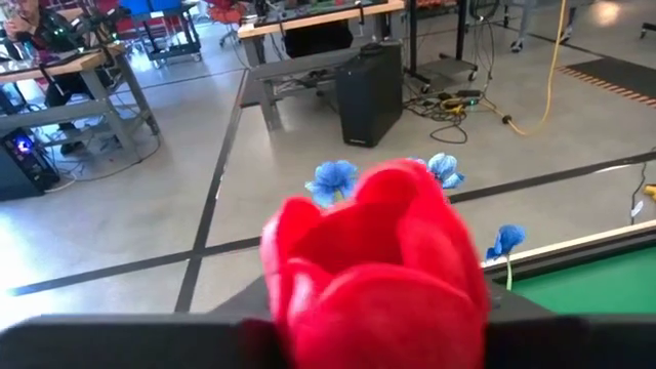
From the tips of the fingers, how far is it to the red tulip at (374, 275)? 0.048 m
